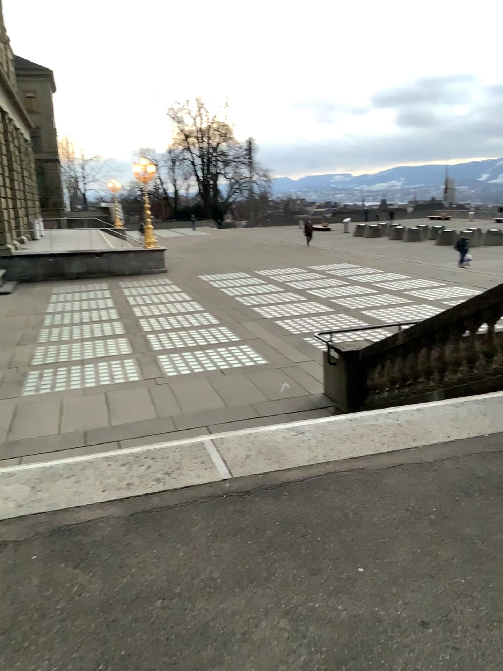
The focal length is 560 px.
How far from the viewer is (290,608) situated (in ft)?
6.95

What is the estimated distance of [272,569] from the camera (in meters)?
2.34

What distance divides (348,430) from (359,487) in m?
0.78

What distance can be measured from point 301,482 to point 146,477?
2.88 ft

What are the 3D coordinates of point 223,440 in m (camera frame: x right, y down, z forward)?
(-0.18, 0.74, 3.67)

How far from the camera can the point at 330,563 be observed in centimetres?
237

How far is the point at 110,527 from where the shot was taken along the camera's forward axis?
8.86 ft

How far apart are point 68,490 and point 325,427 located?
1688 millimetres

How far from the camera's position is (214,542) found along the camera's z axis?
8.33 ft

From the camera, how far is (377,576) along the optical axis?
90.0 inches

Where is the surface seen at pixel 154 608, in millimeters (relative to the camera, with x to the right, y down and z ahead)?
(-368, 1075, 2135)

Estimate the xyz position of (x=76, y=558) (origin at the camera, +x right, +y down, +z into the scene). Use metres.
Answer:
(-0.77, 1.02, 2.46)

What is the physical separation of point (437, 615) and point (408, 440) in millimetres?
1535

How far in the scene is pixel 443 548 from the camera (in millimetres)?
2451

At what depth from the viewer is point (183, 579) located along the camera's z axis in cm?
230

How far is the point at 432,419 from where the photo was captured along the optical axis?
3838 millimetres
